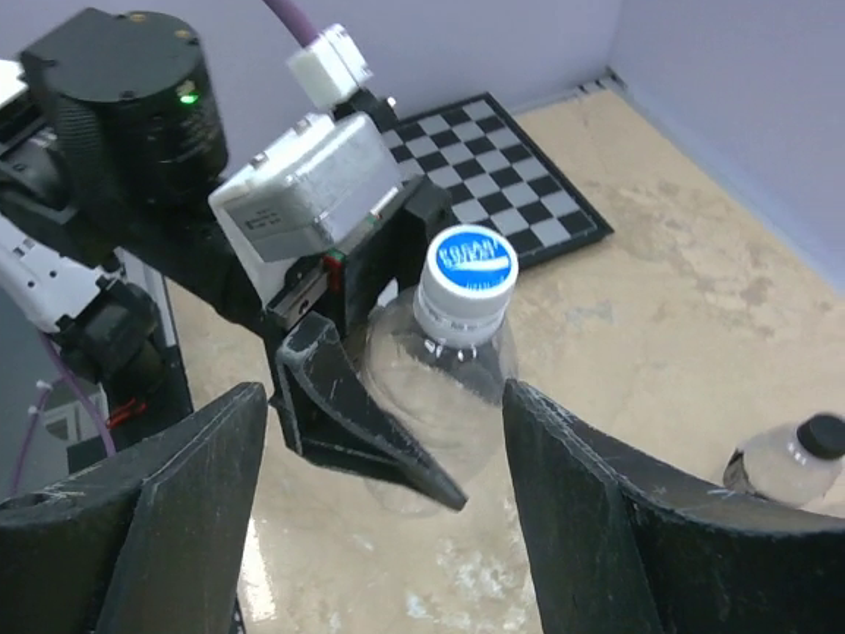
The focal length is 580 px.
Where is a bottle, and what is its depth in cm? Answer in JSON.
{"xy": [440, 352], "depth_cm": 20.9}
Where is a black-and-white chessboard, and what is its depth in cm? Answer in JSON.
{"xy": [469, 145], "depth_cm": 78.4}
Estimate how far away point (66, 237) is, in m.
0.263
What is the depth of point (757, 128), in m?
0.703
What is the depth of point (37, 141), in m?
0.272
